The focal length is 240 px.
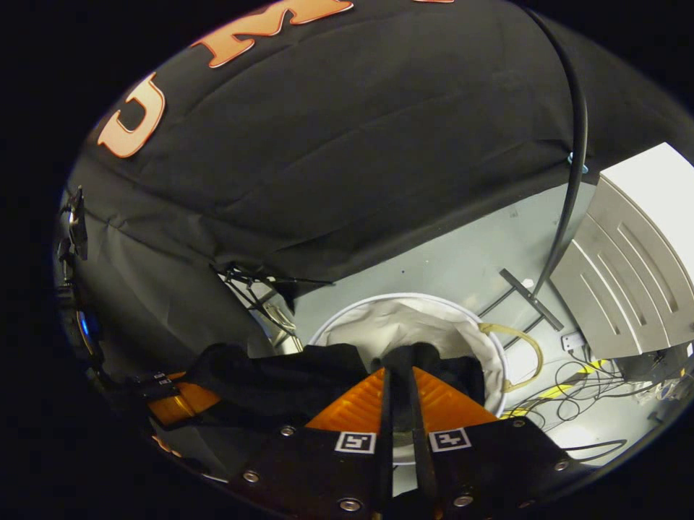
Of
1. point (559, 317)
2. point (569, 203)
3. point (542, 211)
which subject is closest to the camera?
point (569, 203)

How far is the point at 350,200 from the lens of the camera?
2.346 ft

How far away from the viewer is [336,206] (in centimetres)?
72.8

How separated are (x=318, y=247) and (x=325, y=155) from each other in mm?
420

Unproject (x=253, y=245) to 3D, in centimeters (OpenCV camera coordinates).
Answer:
(-35.2, -6.3, 80.8)

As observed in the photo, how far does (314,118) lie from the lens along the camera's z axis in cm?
46.7

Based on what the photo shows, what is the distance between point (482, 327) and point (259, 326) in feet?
2.944

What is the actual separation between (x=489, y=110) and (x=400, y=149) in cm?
32.3

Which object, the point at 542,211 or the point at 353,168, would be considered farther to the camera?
the point at 542,211

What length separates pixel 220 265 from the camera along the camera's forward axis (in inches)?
31.94

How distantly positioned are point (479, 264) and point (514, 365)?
1.617 feet

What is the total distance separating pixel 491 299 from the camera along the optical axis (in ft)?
2.470

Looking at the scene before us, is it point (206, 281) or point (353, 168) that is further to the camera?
point (206, 281)

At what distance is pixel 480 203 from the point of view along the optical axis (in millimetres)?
779

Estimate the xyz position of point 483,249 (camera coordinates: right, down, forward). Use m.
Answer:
(0.572, -0.054, 0.844)

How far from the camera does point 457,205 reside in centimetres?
78.6

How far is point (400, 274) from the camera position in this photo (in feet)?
3.296

